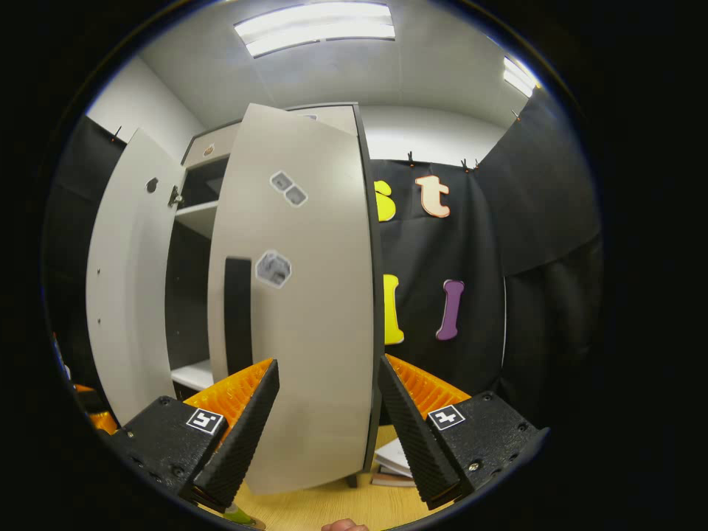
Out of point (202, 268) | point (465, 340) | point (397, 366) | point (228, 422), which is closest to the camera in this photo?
point (228, 422)

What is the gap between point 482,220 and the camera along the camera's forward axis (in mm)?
885

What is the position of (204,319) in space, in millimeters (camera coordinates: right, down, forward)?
(-457, 185, 557)

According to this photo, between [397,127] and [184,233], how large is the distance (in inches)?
47.67

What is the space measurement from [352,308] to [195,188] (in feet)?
1.94

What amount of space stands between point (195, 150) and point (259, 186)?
47.1 cm

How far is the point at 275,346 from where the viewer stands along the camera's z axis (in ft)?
0.85

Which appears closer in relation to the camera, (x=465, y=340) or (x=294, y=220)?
(x=294, y=220)

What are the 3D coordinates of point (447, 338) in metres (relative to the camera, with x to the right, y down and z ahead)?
(0.386, 0.315, 0.791)

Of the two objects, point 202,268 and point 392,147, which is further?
point 392,147

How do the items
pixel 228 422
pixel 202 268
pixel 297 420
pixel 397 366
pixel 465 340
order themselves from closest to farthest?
pixel 228 422, pixel 397 366, pixel 297 420, pixel 202 268, pixel 465 340

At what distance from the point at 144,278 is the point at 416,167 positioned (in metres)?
1.13

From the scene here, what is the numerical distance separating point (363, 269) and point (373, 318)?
79mm

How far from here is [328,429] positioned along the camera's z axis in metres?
0.25

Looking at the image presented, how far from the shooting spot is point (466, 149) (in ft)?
3.22

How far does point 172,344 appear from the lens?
0.39 meters

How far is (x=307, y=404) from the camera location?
0.25 meters

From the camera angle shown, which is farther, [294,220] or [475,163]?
[475,163]

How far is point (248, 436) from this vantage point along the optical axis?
6.0 cm

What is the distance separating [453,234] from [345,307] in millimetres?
758

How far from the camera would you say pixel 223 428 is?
0.168 ft

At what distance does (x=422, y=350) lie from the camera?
776 mm

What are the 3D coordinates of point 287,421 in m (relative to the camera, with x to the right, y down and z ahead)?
(-0.088, 0.263, 0.240)
